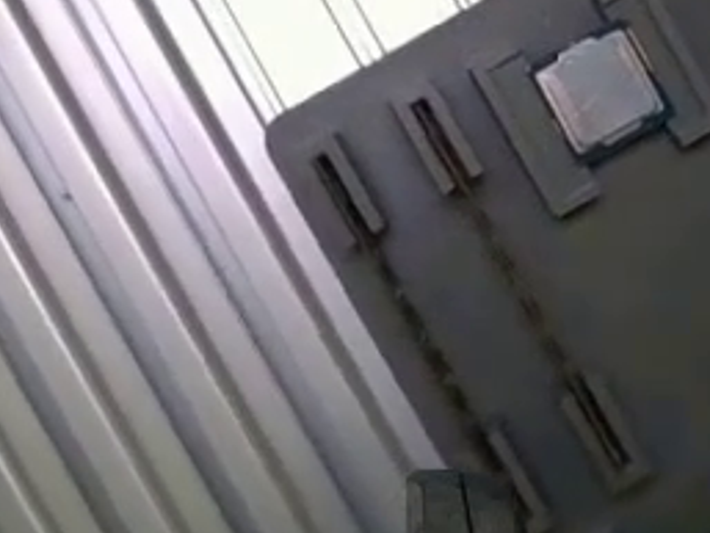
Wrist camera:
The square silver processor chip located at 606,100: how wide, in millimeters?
33 mm
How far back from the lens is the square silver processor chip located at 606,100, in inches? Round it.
14 in
